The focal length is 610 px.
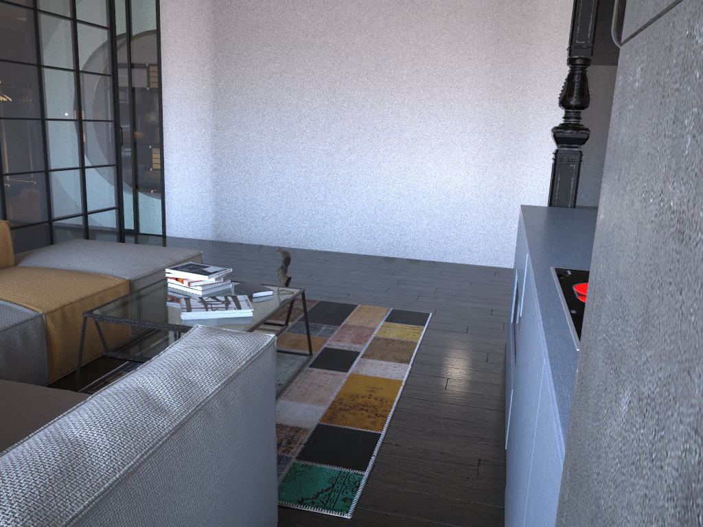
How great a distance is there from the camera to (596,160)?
10.8 m

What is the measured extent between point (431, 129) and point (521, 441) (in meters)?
4.41

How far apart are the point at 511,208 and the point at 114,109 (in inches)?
143

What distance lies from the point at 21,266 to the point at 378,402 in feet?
7.35

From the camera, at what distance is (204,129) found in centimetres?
617

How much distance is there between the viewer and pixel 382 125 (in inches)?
226

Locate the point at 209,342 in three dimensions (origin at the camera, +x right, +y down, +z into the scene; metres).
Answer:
(-0.38, 0.20, 1.65)

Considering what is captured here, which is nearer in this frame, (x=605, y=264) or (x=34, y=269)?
(x=605, y=264)

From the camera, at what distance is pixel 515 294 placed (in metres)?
3.16

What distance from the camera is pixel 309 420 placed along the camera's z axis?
2.60 metres

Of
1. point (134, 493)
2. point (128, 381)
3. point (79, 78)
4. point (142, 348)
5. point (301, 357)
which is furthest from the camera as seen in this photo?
point (79, 78)

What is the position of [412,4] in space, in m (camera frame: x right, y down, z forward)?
(0.54, -2.35, 5.44)

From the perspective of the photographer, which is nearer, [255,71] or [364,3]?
[364,3]

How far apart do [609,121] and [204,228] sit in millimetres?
7647

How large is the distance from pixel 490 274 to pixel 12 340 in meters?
3.91

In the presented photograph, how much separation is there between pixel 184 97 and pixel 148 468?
5.58 metres

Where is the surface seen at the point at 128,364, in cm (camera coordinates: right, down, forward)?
(-112, 48, 305)

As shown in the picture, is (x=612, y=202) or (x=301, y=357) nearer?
(x=612, y=202)

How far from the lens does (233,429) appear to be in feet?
4.79

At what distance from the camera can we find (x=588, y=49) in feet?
11.3

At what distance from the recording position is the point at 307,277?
5.05 metres

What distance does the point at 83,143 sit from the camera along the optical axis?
16.0 ft

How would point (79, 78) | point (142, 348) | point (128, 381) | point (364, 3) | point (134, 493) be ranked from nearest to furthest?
point (134, 493)
point (128, 381)
point (142, 348)
point (79, 78)
point (364, 3)
